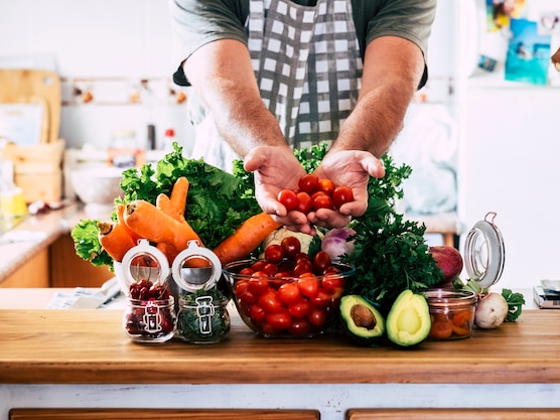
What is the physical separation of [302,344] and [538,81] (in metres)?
2.58

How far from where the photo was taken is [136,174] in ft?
5.34

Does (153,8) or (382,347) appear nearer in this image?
(382,347)

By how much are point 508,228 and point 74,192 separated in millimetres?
1995

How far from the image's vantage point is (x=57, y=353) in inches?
52.8

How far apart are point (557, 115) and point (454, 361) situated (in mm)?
2602

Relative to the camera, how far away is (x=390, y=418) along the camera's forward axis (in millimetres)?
1308

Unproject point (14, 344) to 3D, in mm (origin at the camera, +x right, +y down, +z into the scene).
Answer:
(-414, 210, 1390)

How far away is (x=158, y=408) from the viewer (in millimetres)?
1332

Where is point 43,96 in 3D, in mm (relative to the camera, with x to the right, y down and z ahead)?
(-1104, -532, 4165)

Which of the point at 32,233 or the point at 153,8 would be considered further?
the point at 153,8

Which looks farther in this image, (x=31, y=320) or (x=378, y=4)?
(x=378, y=4)

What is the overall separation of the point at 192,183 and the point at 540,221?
2.47 metres

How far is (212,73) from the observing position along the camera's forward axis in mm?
2116

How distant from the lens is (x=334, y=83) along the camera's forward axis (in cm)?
244

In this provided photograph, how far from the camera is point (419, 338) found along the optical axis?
4.36ft

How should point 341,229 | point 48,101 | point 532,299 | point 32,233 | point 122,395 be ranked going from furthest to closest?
point 48,101 > point 32,233 > point 532,299 > point 341,229 > point 122,395

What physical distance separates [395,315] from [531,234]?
256 cm

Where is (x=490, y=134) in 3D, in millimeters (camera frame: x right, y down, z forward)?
(874, -314, 3681)

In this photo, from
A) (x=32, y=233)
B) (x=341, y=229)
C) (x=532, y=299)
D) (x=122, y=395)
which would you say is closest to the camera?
(x=122, y=395)

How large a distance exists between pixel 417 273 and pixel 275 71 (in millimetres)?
1138

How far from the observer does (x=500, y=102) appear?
366 centimetres

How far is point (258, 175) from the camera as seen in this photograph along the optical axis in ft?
5.23
